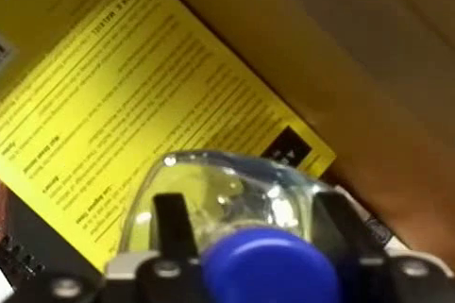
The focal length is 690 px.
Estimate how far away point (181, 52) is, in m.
0.371
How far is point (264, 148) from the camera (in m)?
0.375
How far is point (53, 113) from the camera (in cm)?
36.6
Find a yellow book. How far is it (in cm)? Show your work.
Position in the image: (73, 74)
Endpoints: (27, 203), (203, 25)
Size in the image = √((203 − 27)² + (203 − 25)²) = 250 px
True size ≈ 13.3 cm
Distance from the camera = focal length × true size ÷ size in the image = 690 × 13.3 ÷ 250 = 36.7 cm
